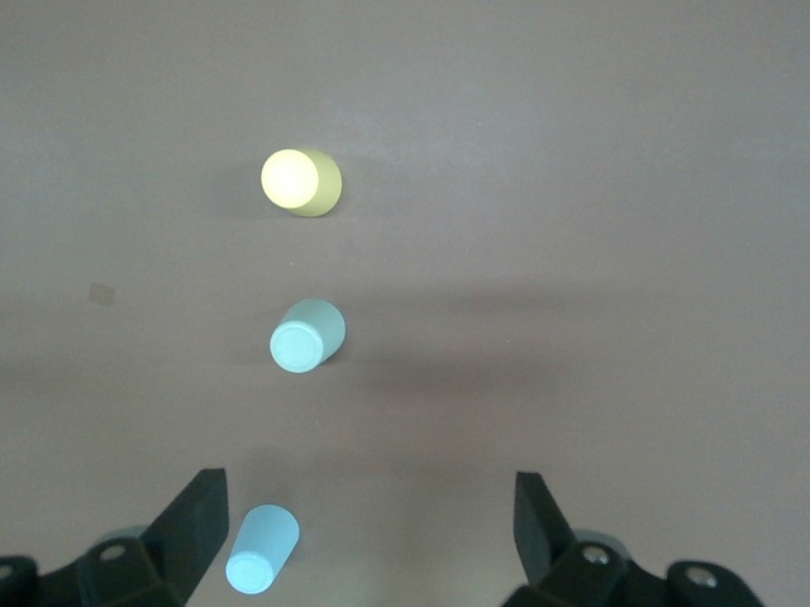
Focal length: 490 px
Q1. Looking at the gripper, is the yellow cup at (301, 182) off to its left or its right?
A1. From what I can see, left.

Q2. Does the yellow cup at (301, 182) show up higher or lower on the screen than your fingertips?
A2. In the frame, the yellow cup at (301, 182) appears higher than the fingertips.

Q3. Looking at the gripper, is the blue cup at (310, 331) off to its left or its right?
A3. From what I can see, left.

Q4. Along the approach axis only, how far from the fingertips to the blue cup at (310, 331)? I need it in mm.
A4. 337 millimetres forward.

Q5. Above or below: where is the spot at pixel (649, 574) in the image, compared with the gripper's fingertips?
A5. In the image, the spot at pixel (649, 574) is below the gripper's fingertips.

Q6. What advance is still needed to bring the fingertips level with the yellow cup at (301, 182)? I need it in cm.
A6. The yellow cup at (301, 182): 33 centimetres.

